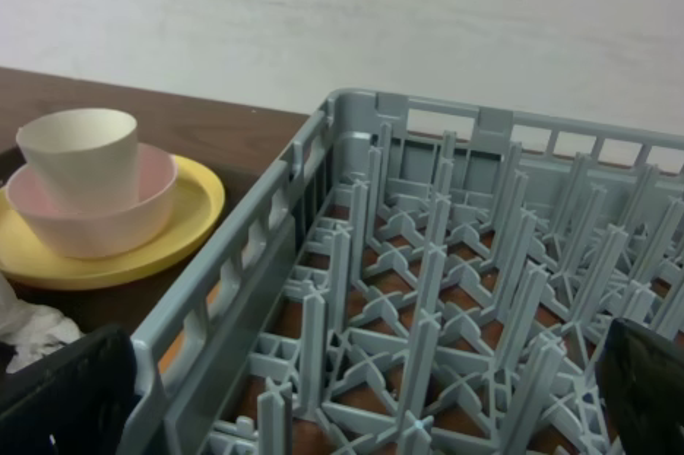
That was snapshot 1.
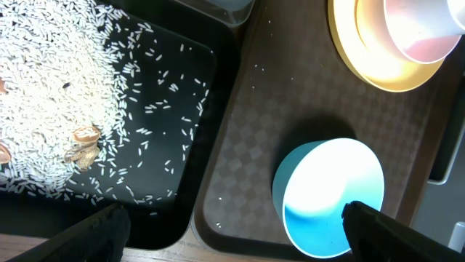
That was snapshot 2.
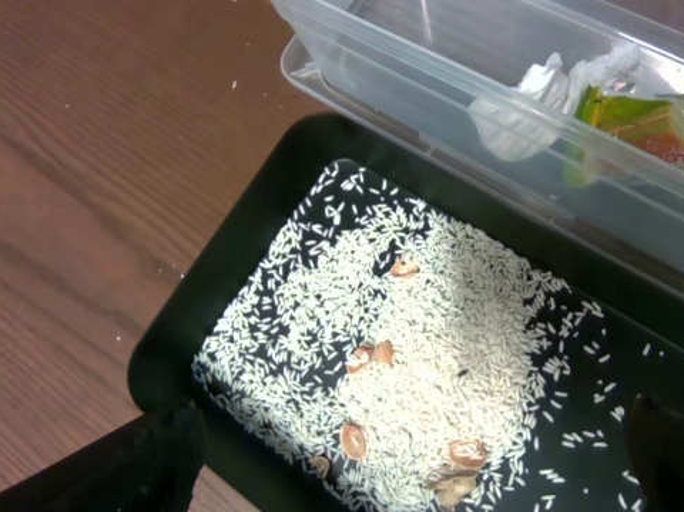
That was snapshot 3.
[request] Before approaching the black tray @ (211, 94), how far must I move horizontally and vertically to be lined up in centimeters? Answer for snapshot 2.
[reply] left 2.1cm, up 0.6cm
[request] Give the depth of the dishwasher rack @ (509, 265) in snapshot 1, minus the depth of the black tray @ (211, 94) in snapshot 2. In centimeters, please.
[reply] 9.1cm
